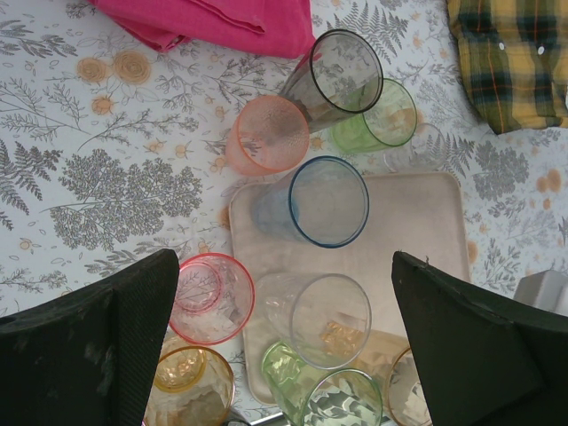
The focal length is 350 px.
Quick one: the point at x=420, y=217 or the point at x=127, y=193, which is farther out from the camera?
The point at x=420, y=217.
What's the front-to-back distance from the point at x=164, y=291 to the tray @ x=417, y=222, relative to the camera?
Approximately 39.7 centimeters.
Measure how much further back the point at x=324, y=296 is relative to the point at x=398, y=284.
Approximately 19.0 centimeters.
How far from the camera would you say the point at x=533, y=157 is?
Approximately 65.7 centimeters.
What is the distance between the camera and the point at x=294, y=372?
Approximately 34.1 centimeters.
